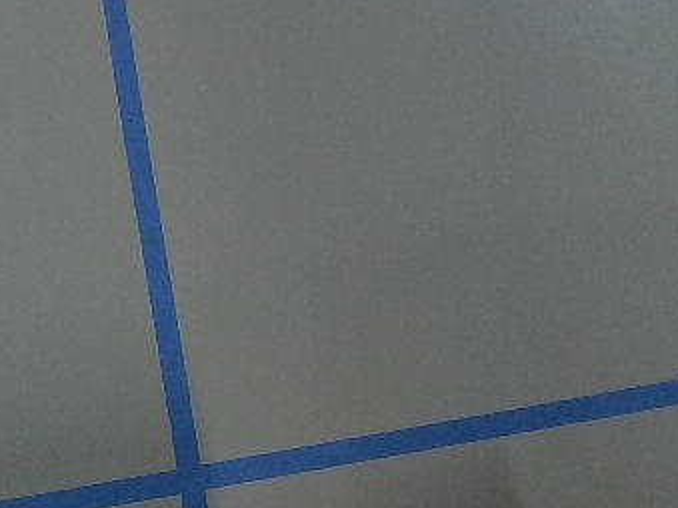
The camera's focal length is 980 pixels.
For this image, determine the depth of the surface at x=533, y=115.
41.6 centimeters
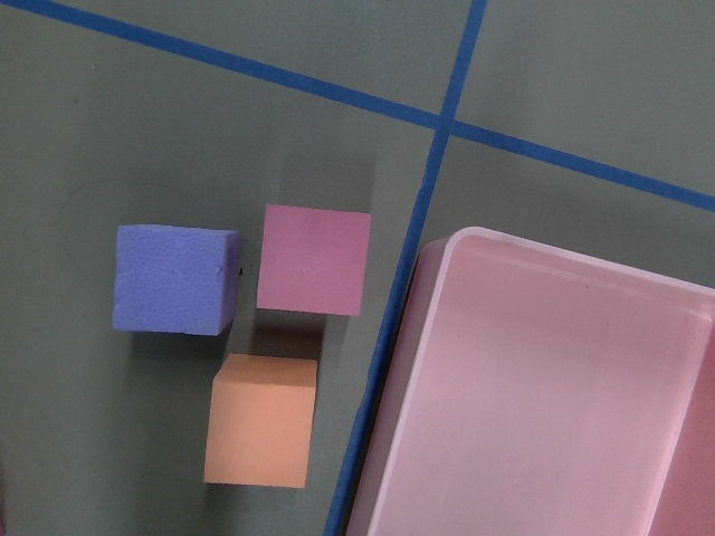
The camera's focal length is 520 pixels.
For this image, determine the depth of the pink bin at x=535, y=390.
37.2 centimeters
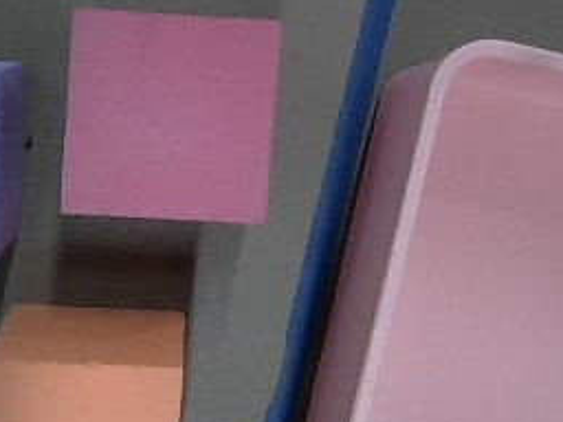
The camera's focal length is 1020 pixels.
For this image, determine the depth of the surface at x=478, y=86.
35.5 centimeters
